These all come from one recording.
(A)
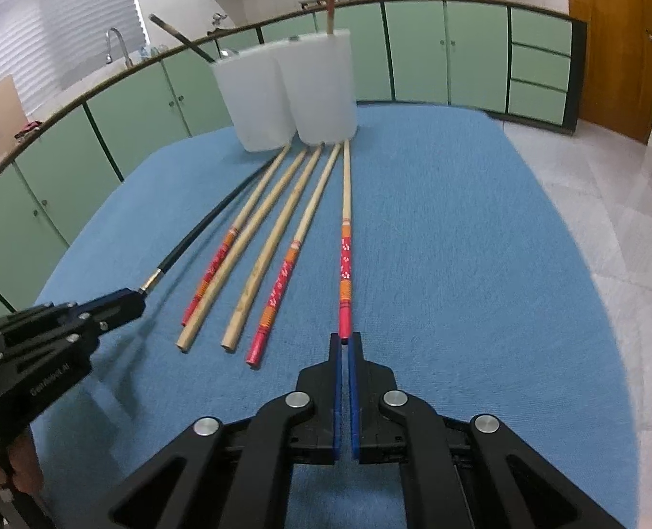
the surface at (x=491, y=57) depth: 1162 millimetres
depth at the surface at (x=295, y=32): 1556 millimetres
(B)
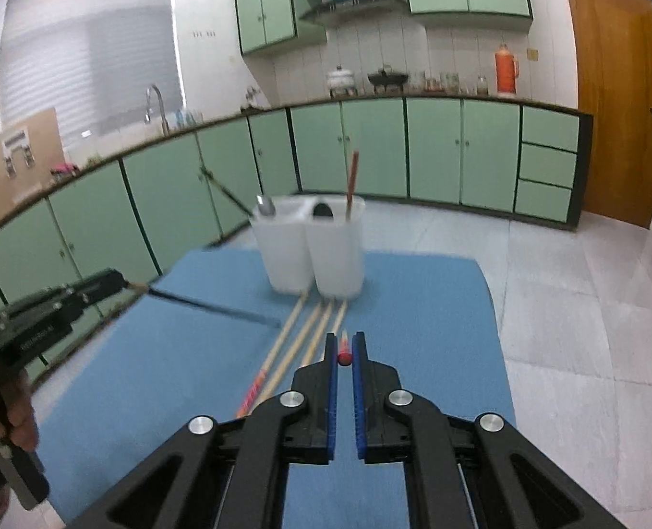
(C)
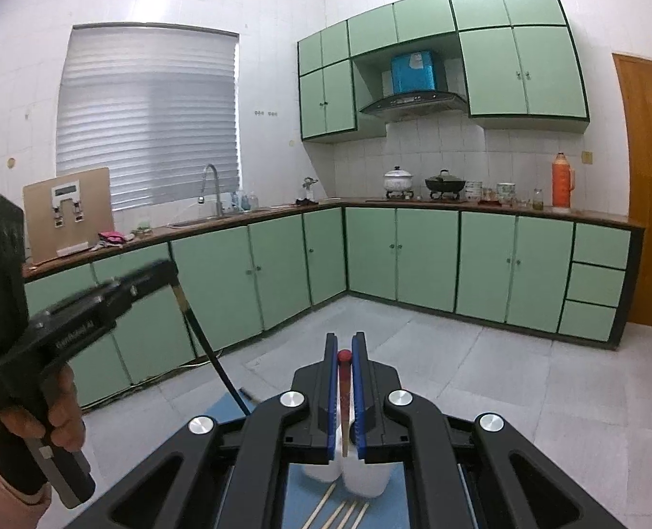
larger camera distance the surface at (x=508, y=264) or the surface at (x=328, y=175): the surface at (x=328, y=175)
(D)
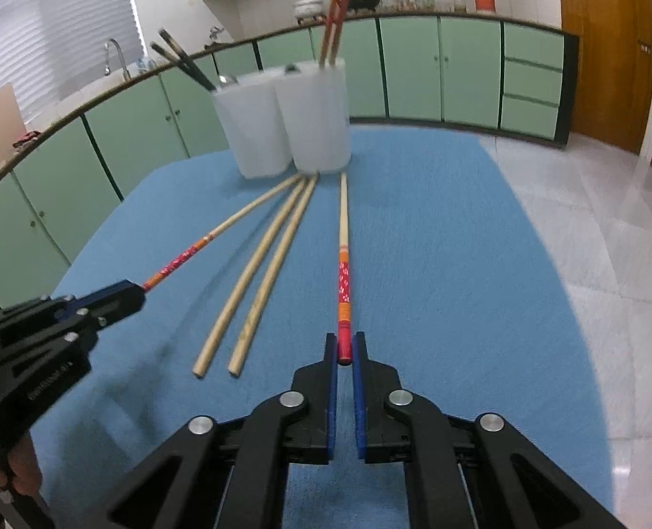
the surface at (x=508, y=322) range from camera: 156 millimetres
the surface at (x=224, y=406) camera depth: 152 millimetres
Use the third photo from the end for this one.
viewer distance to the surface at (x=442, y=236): 1558 millimetres
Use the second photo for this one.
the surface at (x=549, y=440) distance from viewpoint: 525 millimetres
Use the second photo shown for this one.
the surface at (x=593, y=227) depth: 1426 millimetres
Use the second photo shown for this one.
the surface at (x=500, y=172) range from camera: 1518 millimetres
